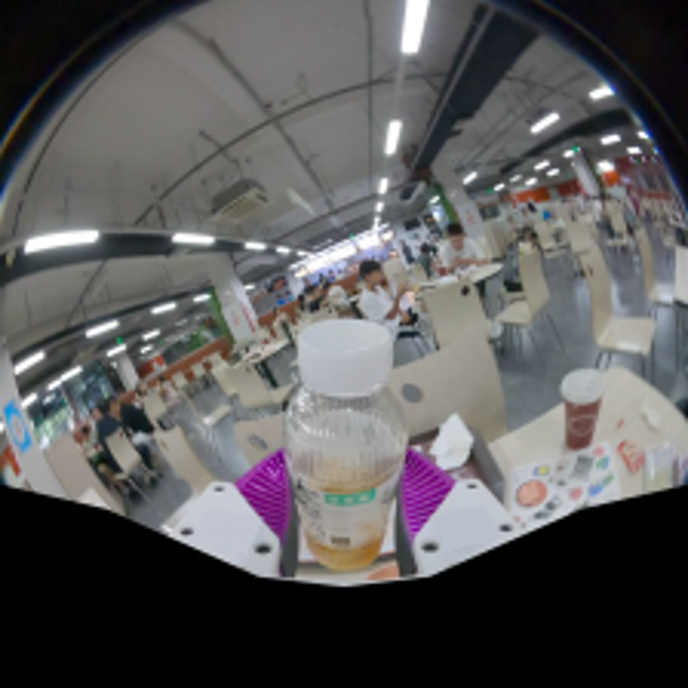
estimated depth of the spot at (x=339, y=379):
0.09 m
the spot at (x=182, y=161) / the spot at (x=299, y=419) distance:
4.48 m
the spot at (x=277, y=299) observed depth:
7.80 m
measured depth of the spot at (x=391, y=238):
7.42 m
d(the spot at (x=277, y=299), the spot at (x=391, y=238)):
3.84 m
